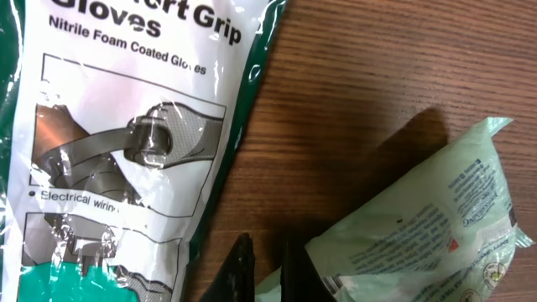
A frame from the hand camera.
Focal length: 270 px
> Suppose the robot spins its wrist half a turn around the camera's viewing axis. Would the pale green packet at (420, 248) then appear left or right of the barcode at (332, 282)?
left
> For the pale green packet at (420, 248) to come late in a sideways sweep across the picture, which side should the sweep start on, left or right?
left
